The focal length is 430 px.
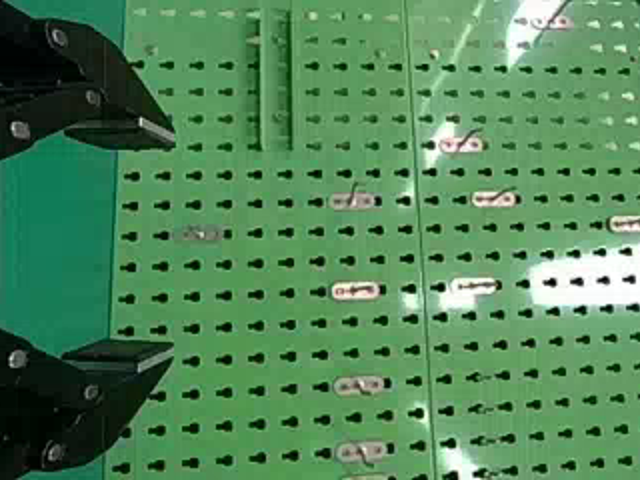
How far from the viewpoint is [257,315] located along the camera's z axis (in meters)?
0.725

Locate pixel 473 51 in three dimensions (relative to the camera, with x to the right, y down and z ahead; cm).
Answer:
(29.6, -36.4, 80.8)

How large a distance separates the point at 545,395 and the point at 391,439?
27.7 cm

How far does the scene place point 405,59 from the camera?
802mm

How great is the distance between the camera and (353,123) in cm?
78.0

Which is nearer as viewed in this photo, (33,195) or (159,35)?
(33,195)

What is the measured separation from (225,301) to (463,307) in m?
0.404

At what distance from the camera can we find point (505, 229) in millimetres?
754

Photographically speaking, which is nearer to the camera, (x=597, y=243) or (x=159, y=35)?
(x=597, y=243)

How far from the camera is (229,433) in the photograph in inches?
27.29

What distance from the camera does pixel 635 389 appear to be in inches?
27.98

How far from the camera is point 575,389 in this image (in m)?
0.710

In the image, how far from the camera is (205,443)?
693mm

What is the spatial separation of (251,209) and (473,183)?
1.310ft

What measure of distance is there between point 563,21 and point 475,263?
1.740 ft

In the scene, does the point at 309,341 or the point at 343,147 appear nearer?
the point at 309,341

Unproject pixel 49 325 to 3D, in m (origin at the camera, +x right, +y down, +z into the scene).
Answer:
(-0.420, 0.133, 0.707)

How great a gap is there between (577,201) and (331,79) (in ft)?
1.671

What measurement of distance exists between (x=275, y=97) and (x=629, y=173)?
68.3cm

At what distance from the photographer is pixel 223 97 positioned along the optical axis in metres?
0.785

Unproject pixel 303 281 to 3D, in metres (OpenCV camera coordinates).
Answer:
(-0.027, 0.069, 0.735)
